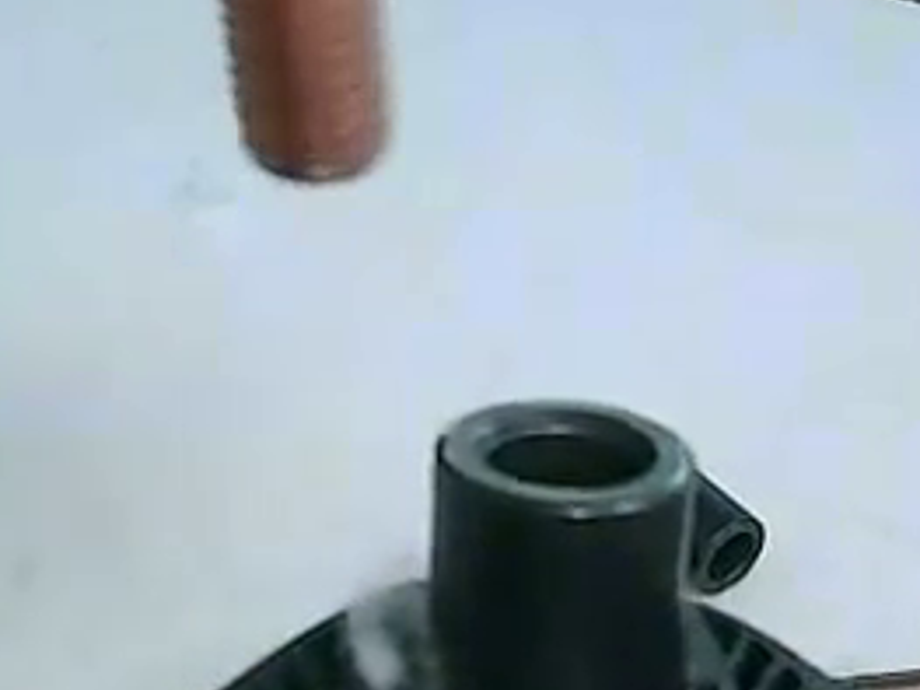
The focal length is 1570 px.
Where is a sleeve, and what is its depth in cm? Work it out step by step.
Location: (564, 593)
Edge pixels: (430, 653), (685, 675)
Size in the image = √((685 − 430)² + (675 − 653)²) = 256 px
Real size ≈ 1.9 cm
Distance from the camera = focal length × real size / size in the image = 1570 × 1.9 / 256 = 11.7 cm
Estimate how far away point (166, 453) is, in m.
0.34
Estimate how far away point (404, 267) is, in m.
0.39
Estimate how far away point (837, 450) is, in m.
0.33
